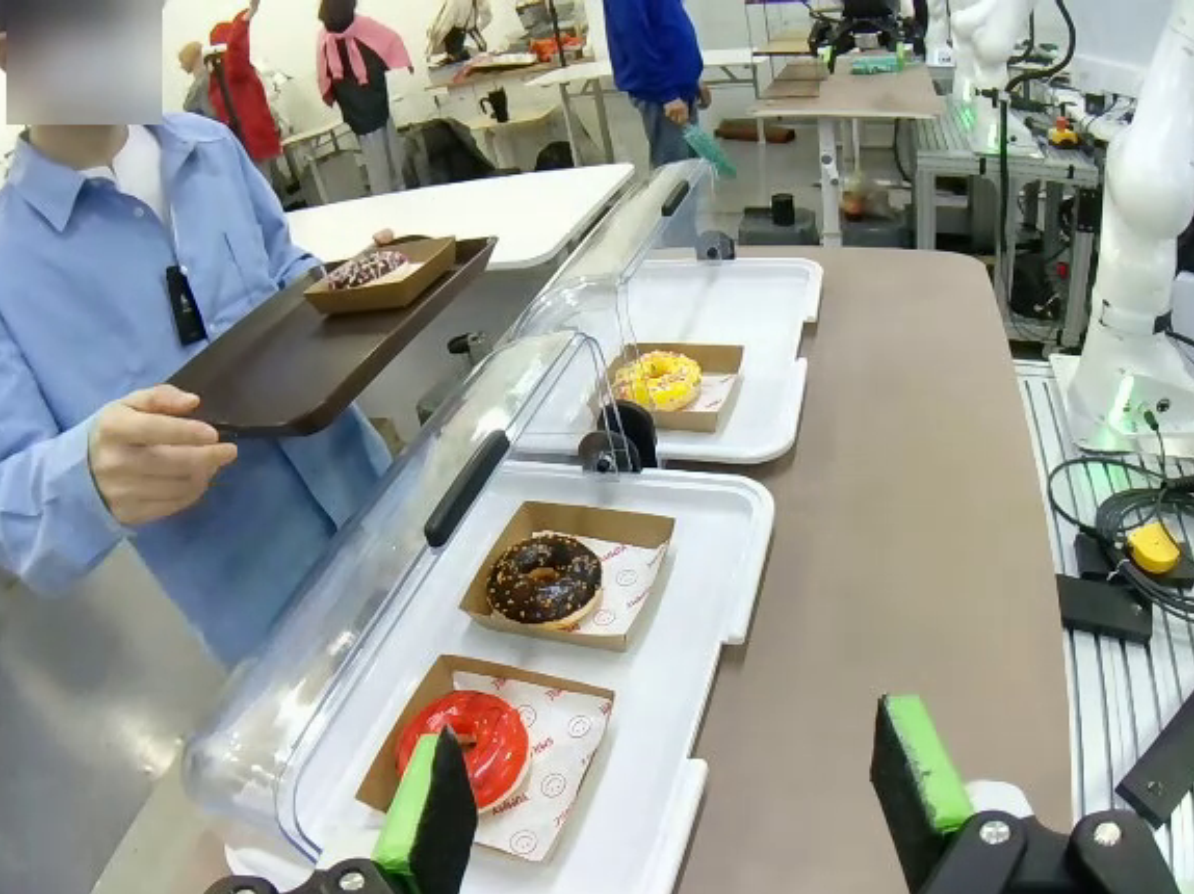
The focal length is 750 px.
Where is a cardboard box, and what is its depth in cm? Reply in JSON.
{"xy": [625, 529], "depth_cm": 63.5}
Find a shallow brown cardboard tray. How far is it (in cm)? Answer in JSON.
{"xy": [429, 687], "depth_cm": 53.0}
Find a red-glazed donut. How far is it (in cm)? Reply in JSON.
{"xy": [485, 722], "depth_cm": 48.7}
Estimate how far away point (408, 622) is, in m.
0.61
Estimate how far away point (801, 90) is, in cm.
226.8
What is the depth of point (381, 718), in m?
0.54
